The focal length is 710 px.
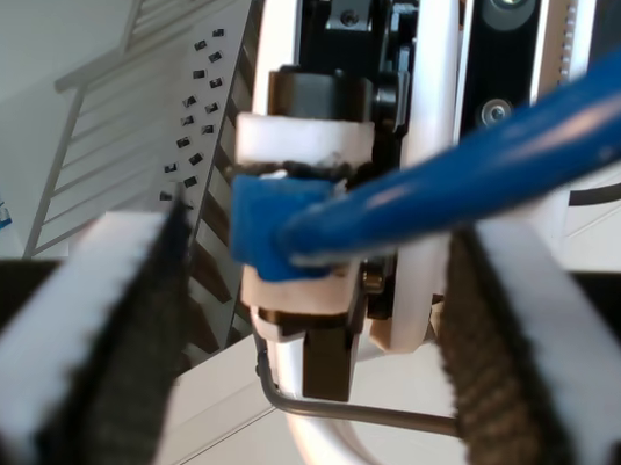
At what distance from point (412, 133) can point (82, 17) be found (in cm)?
283.8

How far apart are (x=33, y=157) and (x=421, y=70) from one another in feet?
9.02

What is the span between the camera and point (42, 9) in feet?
9.03

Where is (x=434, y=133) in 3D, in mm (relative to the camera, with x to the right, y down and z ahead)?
(29, -23, 163)

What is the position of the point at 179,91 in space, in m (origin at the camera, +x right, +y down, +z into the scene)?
(-0.482, -0.521, 2.633)

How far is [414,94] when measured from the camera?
0.537 ft

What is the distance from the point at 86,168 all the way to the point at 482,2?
8.585 feet

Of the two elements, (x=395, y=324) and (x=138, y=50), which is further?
(x=138, y=50)

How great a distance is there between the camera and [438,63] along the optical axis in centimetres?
16.3

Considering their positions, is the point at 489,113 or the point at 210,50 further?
the point at 210,50

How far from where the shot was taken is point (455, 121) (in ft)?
0.56

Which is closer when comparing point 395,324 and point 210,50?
point 395,324

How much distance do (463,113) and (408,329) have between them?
56 millimetres

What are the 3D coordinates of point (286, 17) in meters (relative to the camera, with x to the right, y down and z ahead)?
(-0.006, -0.050, 0.166)

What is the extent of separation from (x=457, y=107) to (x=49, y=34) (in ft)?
9.41

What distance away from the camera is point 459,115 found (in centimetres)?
16.9

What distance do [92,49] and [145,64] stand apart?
0.819 feet

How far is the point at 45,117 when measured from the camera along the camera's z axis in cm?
270.7

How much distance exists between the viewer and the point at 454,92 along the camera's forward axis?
0.549 ft

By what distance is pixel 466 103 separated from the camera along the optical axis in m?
0.17

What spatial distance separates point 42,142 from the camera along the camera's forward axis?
2695mm
